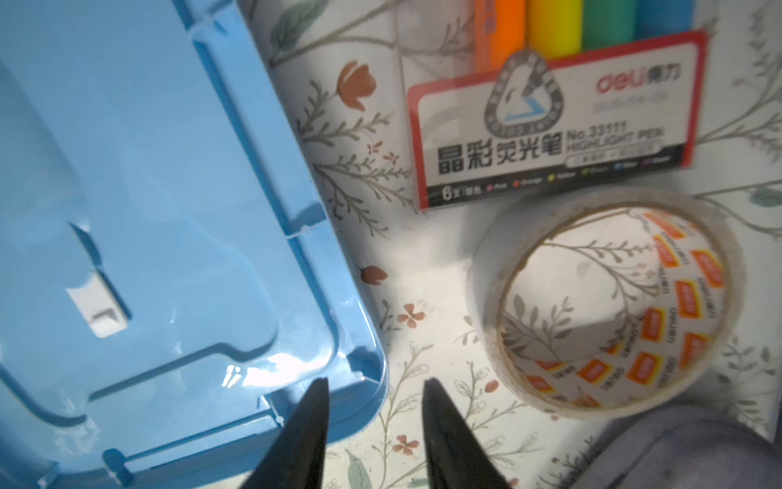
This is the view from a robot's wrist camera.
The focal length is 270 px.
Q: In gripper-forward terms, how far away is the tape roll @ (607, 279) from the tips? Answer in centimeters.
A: About 3.8 centimeters.
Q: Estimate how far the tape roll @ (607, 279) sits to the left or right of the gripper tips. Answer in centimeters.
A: Something like 10.4 centimeters to the right.
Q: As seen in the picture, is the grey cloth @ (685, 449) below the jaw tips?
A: Yes.
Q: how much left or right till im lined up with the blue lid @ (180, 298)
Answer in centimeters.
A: Something like 9.0 centimeters to the left.
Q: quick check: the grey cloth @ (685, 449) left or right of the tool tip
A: For the grey cloth @ (685, 449), it's right.
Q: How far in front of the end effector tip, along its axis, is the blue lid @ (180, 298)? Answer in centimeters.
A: Looks like 4.2 centimeters.
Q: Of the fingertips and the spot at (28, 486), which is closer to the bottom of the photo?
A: The spot at (28, 486) is nearer the bottom of the photo than the fingertips.
